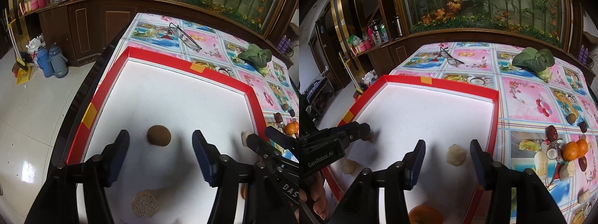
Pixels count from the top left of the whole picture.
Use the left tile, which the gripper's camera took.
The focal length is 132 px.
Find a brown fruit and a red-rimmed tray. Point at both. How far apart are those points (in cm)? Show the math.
Brown fruit: at (159, 135), depth ~ 14.0 cm
Red-rimmed tray: at (184, 63), depth ~ 20.5 cm
Gap across the image ~ 10.6 cm
Depth gap = 20.5 - 14.0 = 6.5 cm
Straight-line distance = sqrt(gap across the image**2 + depth gap**2) = sqrt(10.6**2 + 6.5**2) = 12.4 cm
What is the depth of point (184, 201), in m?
0.10
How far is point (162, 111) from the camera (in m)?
0.16
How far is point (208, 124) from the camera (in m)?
0.17
